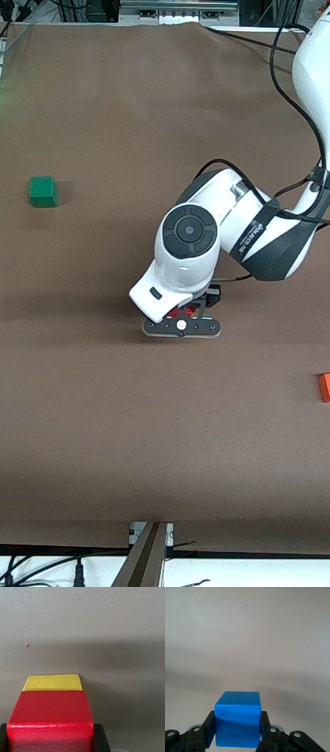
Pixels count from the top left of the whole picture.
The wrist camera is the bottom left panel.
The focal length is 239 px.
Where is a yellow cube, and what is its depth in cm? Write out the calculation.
Location: (51, 682)
Endpoints: (25, 683), (80, 682)
Apparent size = sqrt((80 - 25)^2 + (683 - 682)^2) = 55 px
Real size ≈ 4.8 cm
Distance = focal length * real size / apparent size = 239 * 4.8 / 55 = 20.9 cm
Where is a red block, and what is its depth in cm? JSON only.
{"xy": [50, 725], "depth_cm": 13.7}
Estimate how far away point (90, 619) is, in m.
0.228
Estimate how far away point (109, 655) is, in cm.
23.3
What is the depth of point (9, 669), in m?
0.233
